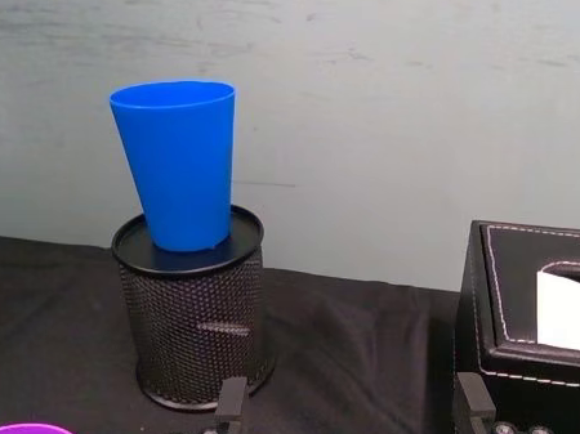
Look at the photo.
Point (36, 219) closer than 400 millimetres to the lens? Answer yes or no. no
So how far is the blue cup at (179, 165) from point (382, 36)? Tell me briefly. The real-world distance between the blue cup at (179, 165) and point (382, 36) is approximately 454 millimetres.
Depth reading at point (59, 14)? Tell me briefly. Point (59, 14) lies at roughly 714 millimetres from the camera.
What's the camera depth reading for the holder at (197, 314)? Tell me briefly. The camera sees the holder at (197, 314) at a depth of 270 millimetres.
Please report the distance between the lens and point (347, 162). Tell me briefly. Point (347, 162) is at a depth of 707 millimetres.
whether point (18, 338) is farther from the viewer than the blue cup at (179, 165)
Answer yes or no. yes
